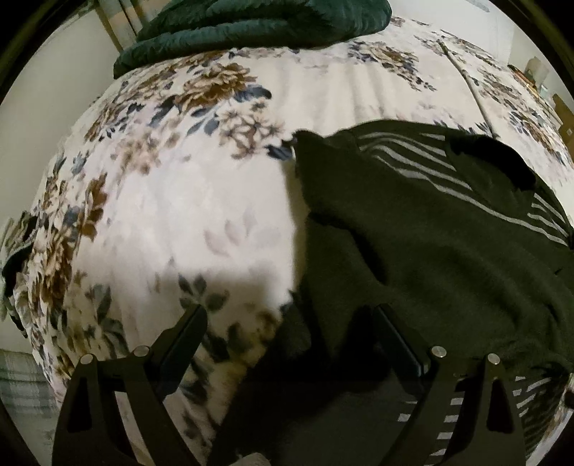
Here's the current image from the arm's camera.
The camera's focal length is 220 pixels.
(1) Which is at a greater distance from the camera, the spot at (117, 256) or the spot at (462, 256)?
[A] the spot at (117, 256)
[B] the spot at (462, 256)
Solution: A
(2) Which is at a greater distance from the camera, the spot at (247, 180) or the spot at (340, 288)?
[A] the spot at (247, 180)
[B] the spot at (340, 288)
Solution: A
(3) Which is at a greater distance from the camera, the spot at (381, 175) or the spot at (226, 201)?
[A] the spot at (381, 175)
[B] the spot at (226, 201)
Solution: B
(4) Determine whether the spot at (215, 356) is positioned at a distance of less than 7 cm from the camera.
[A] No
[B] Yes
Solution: A
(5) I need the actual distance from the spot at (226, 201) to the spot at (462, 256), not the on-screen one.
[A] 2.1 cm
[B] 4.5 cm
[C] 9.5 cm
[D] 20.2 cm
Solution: D
